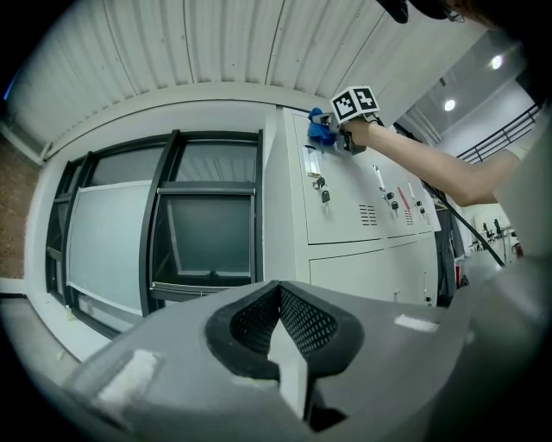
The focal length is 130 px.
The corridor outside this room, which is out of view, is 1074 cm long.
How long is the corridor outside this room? The corridor outside the room is 1074 cm long.
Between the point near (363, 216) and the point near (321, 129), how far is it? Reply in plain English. Measured in 3D, the distance from the point near (321, 129) to the point near (363, 216) is 28 cm.
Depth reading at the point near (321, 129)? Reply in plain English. The point near (321, 129) has a depth from the camera of 33 cm.
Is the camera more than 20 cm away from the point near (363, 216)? yes
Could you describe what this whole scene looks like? A wide fisheye view shows a dark-framed window beside a pale metal cabinet with keys hanging from its locks, under a ribbed white surface. A person's arm reaches in from the right, with the hand near a blue object and a block bearing black-and-white square markers. Black textured gripper fingers on a grey body fill the bottom of the view.
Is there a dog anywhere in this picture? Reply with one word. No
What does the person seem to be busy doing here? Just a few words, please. Using a handheld device at a cabinet
